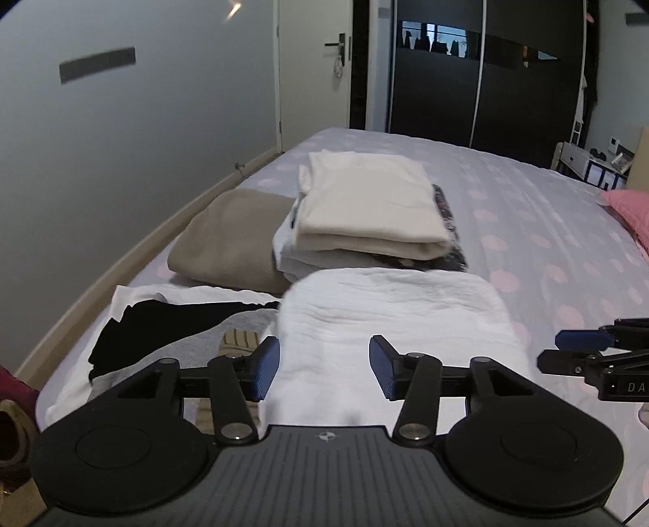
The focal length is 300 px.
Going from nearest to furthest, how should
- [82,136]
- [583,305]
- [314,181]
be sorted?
[314,181] → [583,305] → [82,136]

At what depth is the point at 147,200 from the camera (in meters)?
1.21

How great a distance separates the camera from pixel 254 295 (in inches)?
16.55

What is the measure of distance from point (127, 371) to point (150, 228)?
4.069ft

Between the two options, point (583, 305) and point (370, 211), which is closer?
point (370, 211)

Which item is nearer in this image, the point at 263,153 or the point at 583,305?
the point at 583,305

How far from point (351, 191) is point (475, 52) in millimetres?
1972

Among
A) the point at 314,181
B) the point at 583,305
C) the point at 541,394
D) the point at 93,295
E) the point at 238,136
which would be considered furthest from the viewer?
the point at 238,136

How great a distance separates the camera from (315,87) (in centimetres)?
169.0

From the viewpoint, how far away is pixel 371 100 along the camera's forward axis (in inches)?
71.17

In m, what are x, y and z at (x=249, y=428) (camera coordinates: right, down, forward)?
(-0.018, 0.036, 0.062)

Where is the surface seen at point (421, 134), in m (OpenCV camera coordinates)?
(0.660, -0.978, 1.904)

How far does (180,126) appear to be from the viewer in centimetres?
122.7

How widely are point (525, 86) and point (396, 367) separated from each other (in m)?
2.28

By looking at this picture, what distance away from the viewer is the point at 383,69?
5.485 ft

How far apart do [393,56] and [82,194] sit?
1.96 metres

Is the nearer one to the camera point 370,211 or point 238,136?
point 370,211

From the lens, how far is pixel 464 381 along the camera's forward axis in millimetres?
90

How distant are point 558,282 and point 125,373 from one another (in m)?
0.78

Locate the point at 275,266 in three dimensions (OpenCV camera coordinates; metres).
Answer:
(-0.077, -0.011, 0.455)

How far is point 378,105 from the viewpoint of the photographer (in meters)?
1.83

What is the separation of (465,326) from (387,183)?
9.89 inches

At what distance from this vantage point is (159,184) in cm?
124.2
